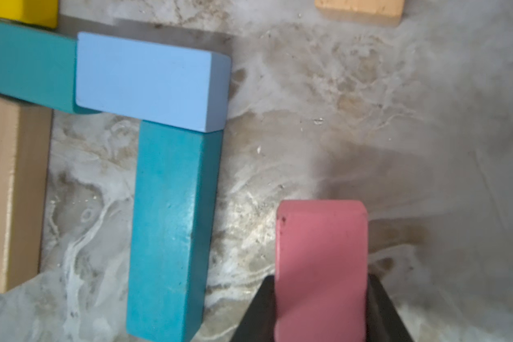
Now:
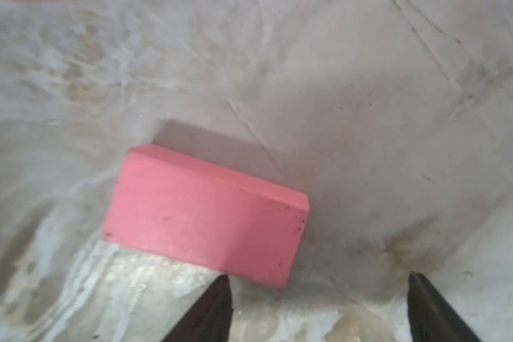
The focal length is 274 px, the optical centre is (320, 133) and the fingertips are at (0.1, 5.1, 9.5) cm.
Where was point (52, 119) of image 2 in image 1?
[318, 120]
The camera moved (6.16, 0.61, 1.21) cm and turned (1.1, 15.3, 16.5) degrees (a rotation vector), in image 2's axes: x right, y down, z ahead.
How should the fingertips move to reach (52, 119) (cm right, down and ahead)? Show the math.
In image 1: (318, 120)
Lens distortion: small
Without the rotation = (318, 120) rotated by (-1.1, -15.3, -16.5) degrees = (241, 137)
Parallax in x = 241 - 52 = 189 px
Pixels from centre = 241 - 320 = -79 px
Depth = (focal length · move right - pixels from centre · move ahead) / parallax = (274 · 6.16 - (-79) · 1.21) / 189 = (1687.84 - (-95.59)) / 189 = 1783.43 / 189 = 9.4 cm
Right of the camera = (x - centre x) · depth / focal length = (52 - 320) · 9.4 / 274 = -9.2 cm
Down from the camera = (y - centre y) · depth / focal length = (119 - 133) · 9.4 / 274 = -0.5 cm
Offset = (right, down, depth) - fingertips = (-9.2, -0.5, 9.4) - (0.1, 5.1, 9.5) = (-9.3, -5.6, -0.1) cm
Between the fingers? no
